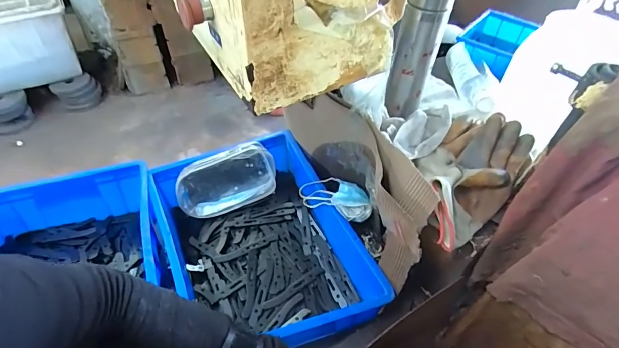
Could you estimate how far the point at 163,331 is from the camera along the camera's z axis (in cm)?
31.9

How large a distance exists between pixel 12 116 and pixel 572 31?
226.7 cm

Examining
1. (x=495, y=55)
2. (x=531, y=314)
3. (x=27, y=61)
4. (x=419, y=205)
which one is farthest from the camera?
(x=27, y=61)

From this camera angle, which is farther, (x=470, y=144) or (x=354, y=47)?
(x=470, y=144)

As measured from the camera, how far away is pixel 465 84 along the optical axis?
64.4 centimetres

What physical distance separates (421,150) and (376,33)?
0.184 metres

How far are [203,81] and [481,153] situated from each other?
71.93 inches

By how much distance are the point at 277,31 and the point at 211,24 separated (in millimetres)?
114

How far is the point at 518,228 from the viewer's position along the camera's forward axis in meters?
0.466

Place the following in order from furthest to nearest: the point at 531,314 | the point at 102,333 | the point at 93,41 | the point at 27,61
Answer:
the point at 93,41 → the point at 27,61 → the point at 531,314 → the point at 102,333

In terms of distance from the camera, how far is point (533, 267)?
39.3 centimetres

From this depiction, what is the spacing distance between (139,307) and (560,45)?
2.215 feet

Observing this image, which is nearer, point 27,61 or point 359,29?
point 359,29

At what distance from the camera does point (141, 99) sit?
202.2 centimetres

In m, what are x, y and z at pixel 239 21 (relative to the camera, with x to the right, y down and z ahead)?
(-0.066, -0.144, 0.356)

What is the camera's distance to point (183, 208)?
2.459 feet

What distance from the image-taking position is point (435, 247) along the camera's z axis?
0.552 metres

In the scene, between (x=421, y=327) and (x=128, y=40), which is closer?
(x=421, y=327)

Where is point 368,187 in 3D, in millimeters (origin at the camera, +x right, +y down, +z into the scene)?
(94, 21, 598)

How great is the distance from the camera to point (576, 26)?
1.865 ft

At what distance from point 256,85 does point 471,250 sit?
350 mm

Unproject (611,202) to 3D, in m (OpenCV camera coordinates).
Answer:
(0.283, 0.027, 0.354)

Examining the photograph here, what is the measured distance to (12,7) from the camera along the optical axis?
5.532 feet
